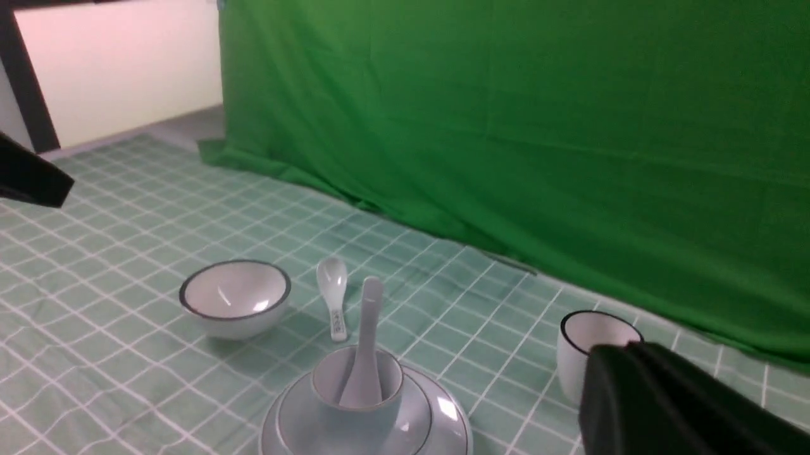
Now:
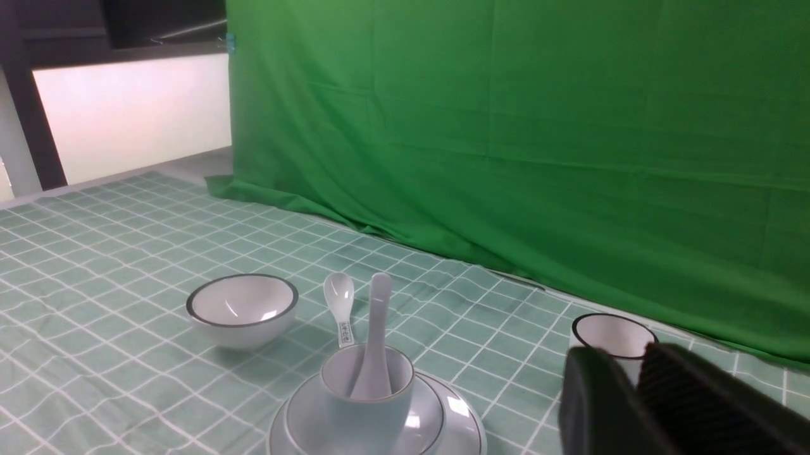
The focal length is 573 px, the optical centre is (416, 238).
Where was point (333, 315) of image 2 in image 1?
[326, 302]
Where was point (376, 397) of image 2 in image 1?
[366, 404]
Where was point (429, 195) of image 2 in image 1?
[424, 173]
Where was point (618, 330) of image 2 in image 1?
[606, 328]
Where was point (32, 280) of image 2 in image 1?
[24, 260]
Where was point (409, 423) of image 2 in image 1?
[397, 426]
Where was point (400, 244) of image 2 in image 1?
[394, 222]
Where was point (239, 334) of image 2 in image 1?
[231, 328]
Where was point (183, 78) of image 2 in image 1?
[173, 22]
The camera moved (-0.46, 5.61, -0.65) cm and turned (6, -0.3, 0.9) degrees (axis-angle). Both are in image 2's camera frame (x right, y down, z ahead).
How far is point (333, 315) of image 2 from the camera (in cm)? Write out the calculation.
In image 1: (326, 302)
Lens distortion: small
With the camera's turn undone = (326, 302) rotated by (-6, 0.3, -0.9) degrees = (329, 365)
Disparity in y = 365 - 315 = 50 px
Pixels from centre = 365 - 238 = 127 px
Depth = (focal length × move down - pixels from centre × move ahead) / disparity = (573 × 5.61 - 127 × (-0.65)) / 50 = (3214.53 - (-82.55)) / 50 = 3297.08 / 50 = 65.9 cm
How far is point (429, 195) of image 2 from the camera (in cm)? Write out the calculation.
In image 1: (424, 173)
Lens distortion: small
With the camera's turn undone = (424, 173) rotated by (-6, 0.3, -0.9) degrees = (426, 233)
Disparity in y = 233 - 195 = 38 px
Pixels from centre = 233 - 238 = -5 px
Depth = (focal length × move down - pixels from centre × move ahead) / disparity = (573 × 5.61 - (-5) × (-0.65)) / 38 = (3214.53 - 3.25) / 38 = 3211.28 / 38 = 84.5 cm
